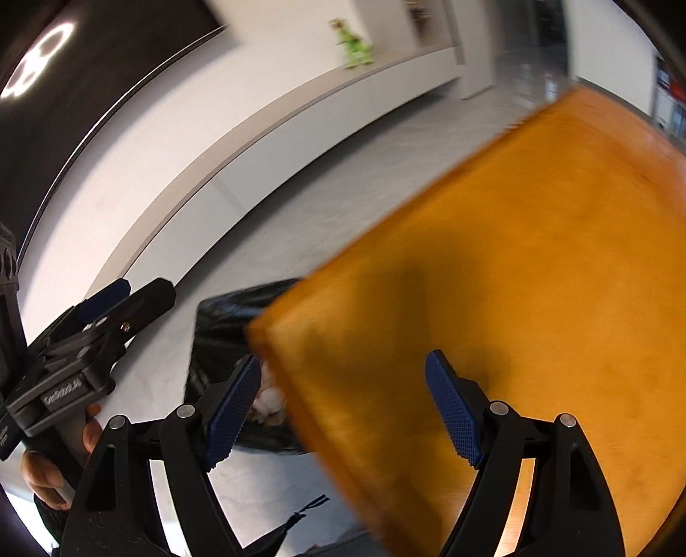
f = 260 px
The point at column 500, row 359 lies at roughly 132 mm from the camera.
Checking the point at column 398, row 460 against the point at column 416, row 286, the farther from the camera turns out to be the point at column 416, row 286.
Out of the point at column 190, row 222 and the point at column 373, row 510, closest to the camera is the point at column 373, row 510.
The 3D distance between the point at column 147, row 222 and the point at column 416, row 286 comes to 907 mm.
